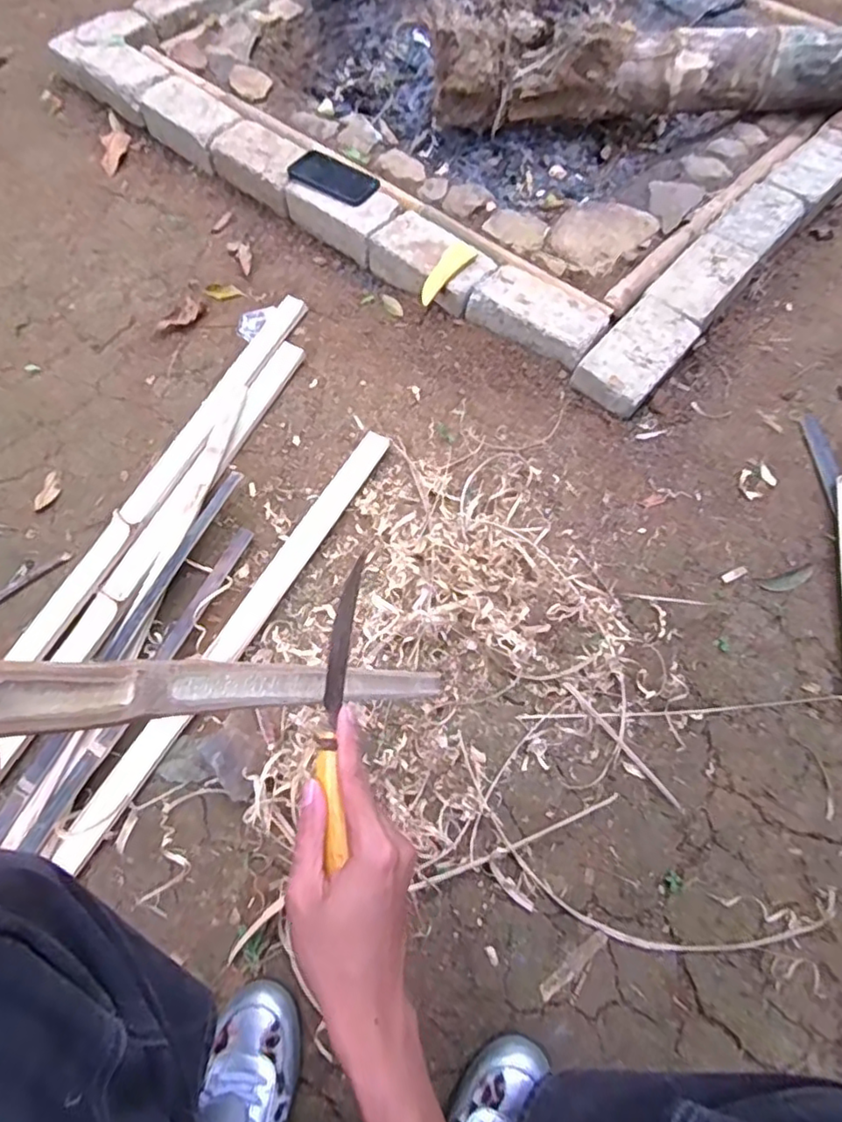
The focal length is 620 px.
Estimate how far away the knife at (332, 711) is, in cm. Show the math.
Opposite edges: (346, 579), (330, 876)
Real size parallel to the image plane ~ 19.0 cm
Apparent size = sqrt((346 - 330)**2 + (876 - 579)**2) = 297 px
Depth = focal length * real size / apparent size = 620 * 19.0 / 297 = 39.7 cm
